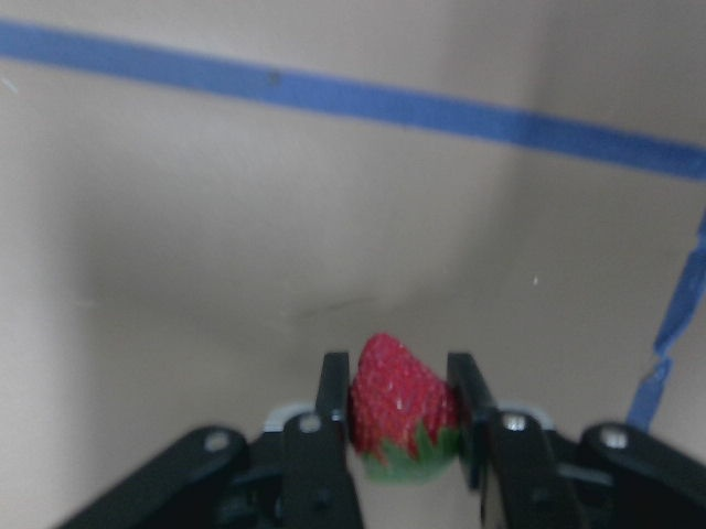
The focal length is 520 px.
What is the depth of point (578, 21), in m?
0.139
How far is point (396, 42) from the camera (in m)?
0.139
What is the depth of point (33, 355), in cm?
16.5
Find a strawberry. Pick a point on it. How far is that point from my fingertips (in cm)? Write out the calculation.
Where the fingertips would meet: at (399, 387), depth ≈ 15.9 cm
Strawberry: at (396, 417), depth ≈ 13.6 cm
Ahead = object depth - fingertip depth = 13.6 - 15.9 = -2.3 cm
Right of the fingertips ≈ -0.2 cm
Down from the fingertips ≈ 0.2 cm
Distance = √(ahead² + right² + down²) = √((-2.3)² + (-0.2)² + 0.2²) = 2.3 cm
